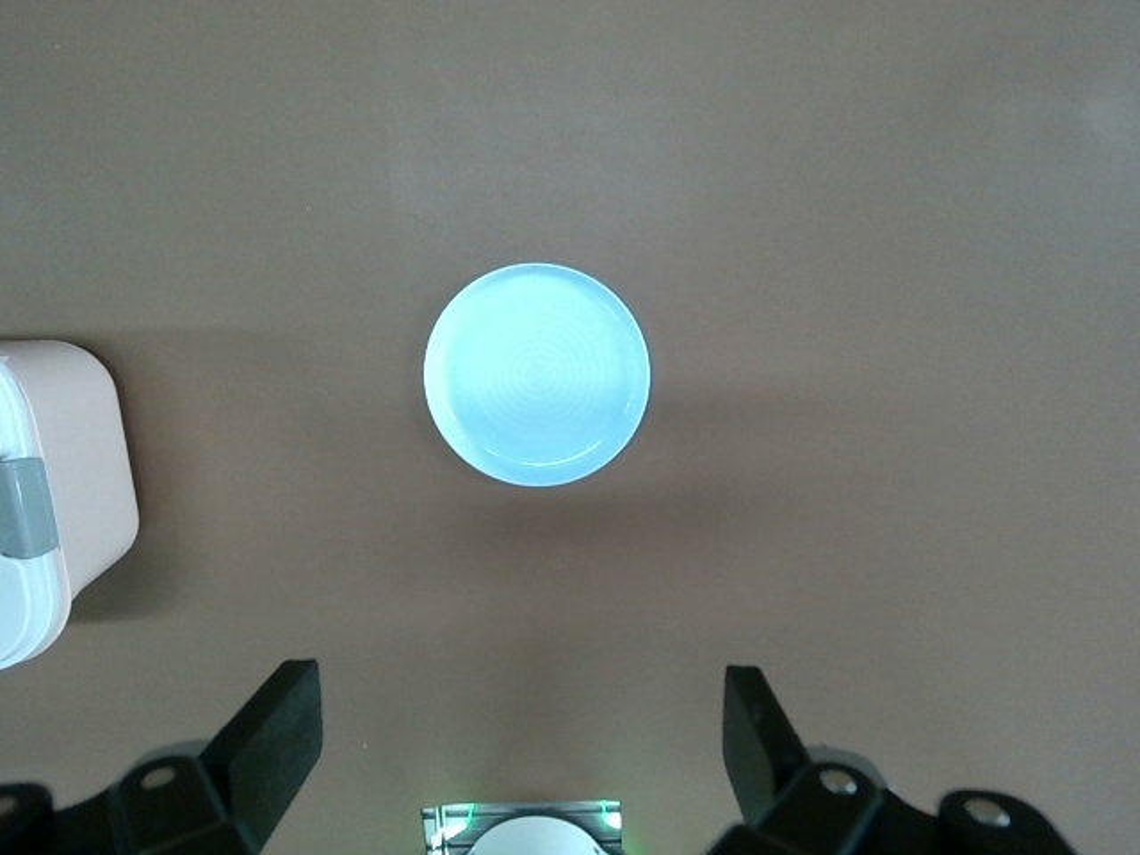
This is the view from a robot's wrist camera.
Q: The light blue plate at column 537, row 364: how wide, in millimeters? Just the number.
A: 185
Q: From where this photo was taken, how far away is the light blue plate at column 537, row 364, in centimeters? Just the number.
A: 57.6
